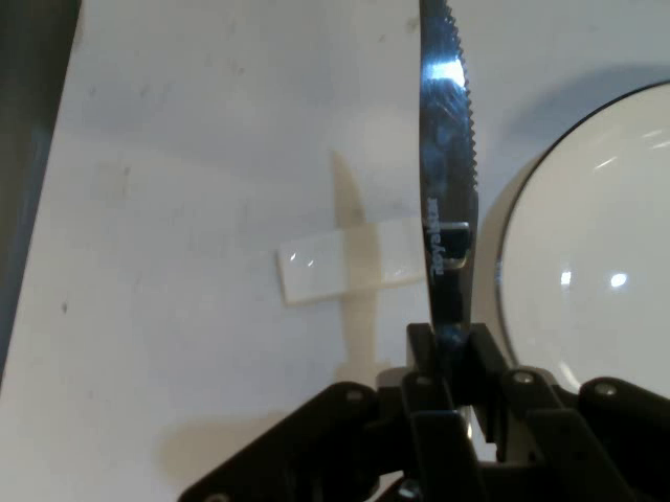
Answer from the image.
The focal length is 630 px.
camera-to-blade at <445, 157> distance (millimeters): 155
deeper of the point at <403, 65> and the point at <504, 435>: point at <403, 65>
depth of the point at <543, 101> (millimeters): 321
